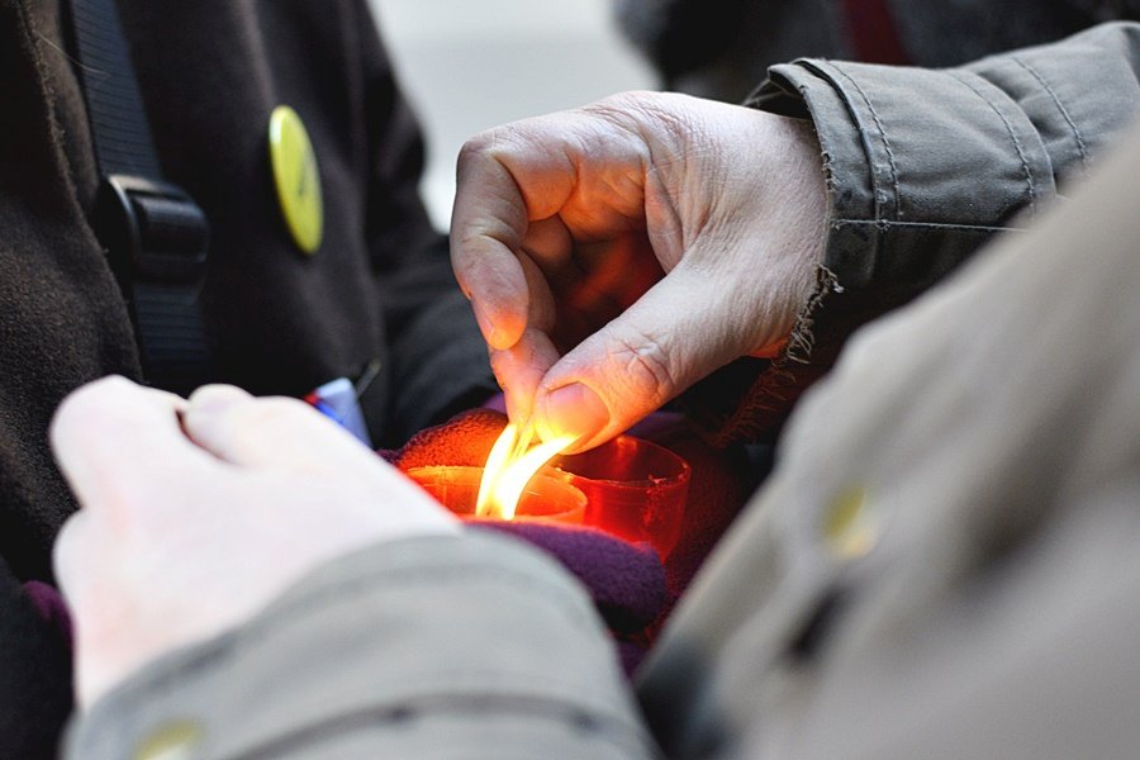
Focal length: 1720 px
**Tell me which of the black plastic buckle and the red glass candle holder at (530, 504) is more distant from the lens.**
The black plastic buckle, it's more distant.

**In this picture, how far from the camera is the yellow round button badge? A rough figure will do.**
61 cm or so.

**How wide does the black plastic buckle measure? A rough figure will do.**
I'd put it at 4 cm.

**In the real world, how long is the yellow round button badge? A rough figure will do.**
It comes to about 5 cm.

